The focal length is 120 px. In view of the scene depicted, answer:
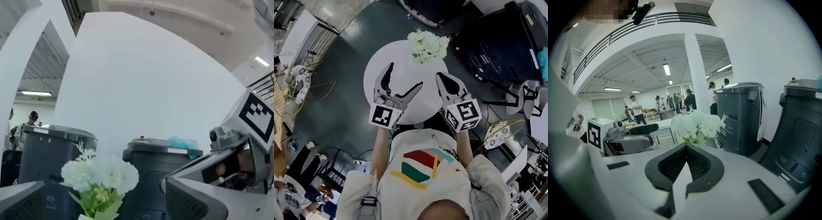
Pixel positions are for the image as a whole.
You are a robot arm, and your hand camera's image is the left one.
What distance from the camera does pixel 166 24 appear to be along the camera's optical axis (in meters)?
5.183

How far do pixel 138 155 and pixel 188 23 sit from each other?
6.474 metres

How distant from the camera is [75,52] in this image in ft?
6.064

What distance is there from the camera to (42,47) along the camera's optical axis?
179.0cm

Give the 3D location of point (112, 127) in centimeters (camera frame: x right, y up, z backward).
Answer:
(-32.0, -23.4, -157.8)

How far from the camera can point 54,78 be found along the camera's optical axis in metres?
2.923

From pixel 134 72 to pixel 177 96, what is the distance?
30.20 inches

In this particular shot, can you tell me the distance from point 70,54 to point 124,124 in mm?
1549

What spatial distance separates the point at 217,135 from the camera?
0.658 ft

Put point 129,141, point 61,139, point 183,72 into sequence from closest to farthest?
point 61,139, point 129,141, point 183,72

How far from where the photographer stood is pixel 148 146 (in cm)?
74.3

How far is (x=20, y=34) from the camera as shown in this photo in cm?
71.7

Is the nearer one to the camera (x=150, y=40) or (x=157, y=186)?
(x=157, y=186)

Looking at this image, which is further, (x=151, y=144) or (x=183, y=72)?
(x=183, y=72)

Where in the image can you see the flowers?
(100, 179)

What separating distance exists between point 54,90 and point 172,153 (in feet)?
13.150

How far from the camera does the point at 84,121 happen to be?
5.004ft

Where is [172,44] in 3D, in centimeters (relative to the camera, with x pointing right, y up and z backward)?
(72.5, 124.0, -223.9)
